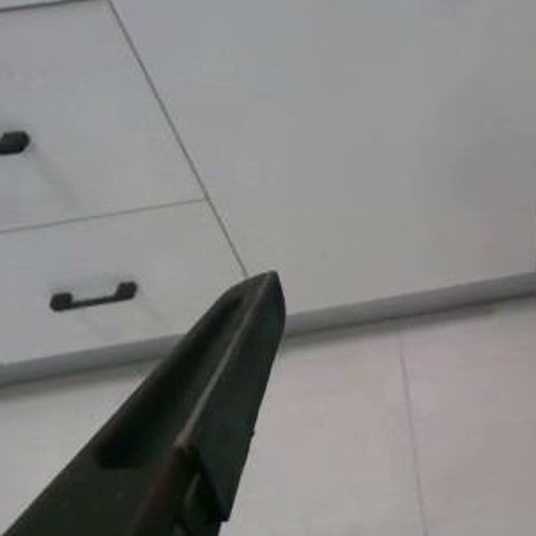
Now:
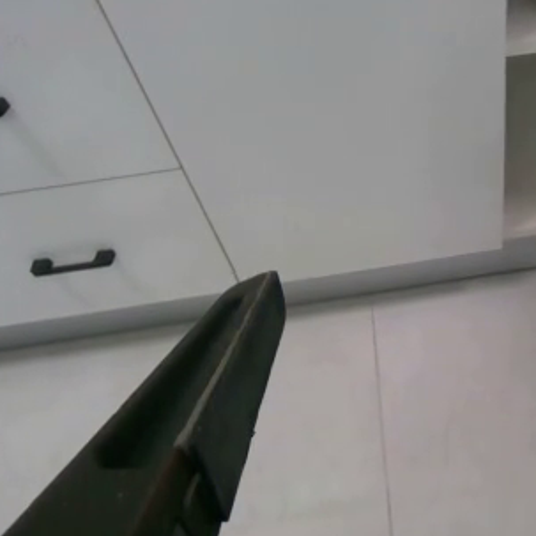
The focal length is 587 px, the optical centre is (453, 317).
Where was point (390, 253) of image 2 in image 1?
[420, 279]
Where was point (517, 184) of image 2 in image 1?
out of view
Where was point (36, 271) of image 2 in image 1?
[55, 306]
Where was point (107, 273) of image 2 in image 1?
[128, 306]
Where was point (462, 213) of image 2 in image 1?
[496, 236]
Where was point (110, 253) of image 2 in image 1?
[132, 286]
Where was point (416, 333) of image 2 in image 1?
[446, 359]
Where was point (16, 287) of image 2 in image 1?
[35, 322]
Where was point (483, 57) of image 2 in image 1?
[524, 78]
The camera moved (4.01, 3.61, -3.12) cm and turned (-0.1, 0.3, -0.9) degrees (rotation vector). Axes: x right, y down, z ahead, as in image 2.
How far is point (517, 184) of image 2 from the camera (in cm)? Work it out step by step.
In image 1: out of view, so can't triangulate
Depth ≈ 91.0 cm
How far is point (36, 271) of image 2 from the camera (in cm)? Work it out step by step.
In image 1: (55, 306)
Lens distortion: small
With the camera's turn undone = (55, 306) rotated by (0.1, -0.3, 0.9) degrees = (51, 299)
Shift in y = 299 - 271 = 28 px
Pixels from centre = 299 - 317 = -18 px
Depth = (focal length × move down - pixels from centre × move ahead) / shift = (587 × 3.61 - (-18) × (-3.12)) / 28 = (2119.07 - 56.16) / 28 = 2062.91 / 28 = 73.7 cm
